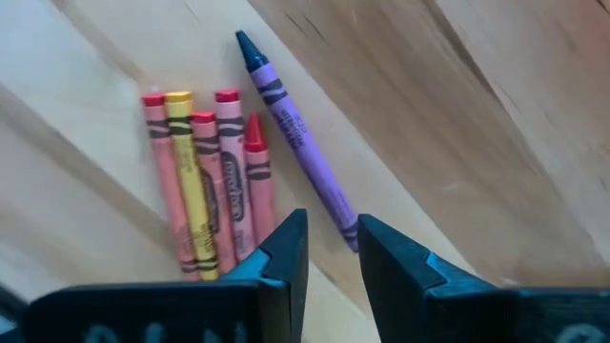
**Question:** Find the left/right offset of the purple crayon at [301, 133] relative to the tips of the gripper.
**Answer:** 1.4 cm left to line up with the purple crayon at [301, 133].

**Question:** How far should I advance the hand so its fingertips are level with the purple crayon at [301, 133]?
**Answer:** About 1.2 cm along the axis.

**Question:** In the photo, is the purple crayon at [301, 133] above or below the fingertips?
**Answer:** The purple crayon at [301, 133] appears above the fingertips in the photo.

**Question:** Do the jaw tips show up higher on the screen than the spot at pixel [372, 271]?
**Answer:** Yes.

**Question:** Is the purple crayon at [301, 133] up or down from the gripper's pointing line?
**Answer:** To aim directly at the purple crayon at [301, 133], the end effector must shift, in its own frame, up.

